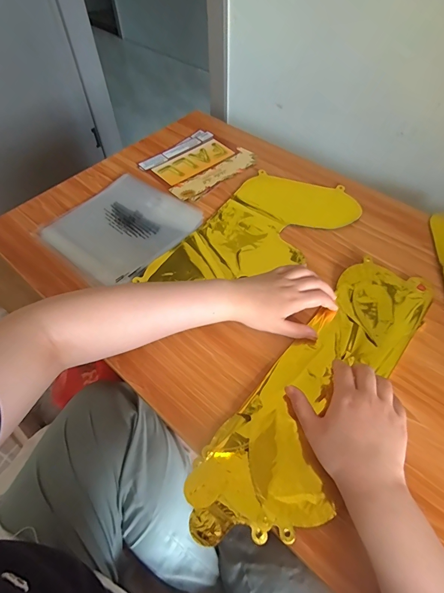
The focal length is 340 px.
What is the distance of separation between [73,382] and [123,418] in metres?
0.150

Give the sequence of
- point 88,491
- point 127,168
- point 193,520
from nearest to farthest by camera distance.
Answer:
point 193,520 → point 88,491 → point 127,168

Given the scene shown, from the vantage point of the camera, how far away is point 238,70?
934 mm

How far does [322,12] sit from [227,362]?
1037 mm

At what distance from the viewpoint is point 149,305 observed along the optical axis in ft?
1.304

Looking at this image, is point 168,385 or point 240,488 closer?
point 240,488

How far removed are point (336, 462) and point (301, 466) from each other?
4.6 cm

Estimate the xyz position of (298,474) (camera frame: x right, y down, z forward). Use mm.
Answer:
(82, 191, 365)

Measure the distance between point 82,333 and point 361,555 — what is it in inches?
13.91

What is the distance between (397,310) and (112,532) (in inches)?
21.08

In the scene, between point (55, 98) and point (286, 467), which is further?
point (55, 98)

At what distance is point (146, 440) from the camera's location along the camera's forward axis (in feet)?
1.796

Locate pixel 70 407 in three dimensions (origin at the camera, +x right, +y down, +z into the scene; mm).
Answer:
(-251, 183, 561)

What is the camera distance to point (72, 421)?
52.9cm

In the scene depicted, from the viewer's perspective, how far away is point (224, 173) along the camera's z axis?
68.4 cm

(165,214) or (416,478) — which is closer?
(416,478)

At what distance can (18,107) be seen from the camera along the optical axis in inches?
58.45

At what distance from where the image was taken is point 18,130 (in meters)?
1.537

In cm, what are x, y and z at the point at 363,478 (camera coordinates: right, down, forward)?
(13.3, 17.0, 31.9)

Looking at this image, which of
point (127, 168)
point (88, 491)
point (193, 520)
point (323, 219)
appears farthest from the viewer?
point (127, 168)

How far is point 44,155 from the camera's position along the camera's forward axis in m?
1.636

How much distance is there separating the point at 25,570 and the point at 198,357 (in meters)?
0.264

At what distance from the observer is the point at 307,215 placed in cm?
60.6
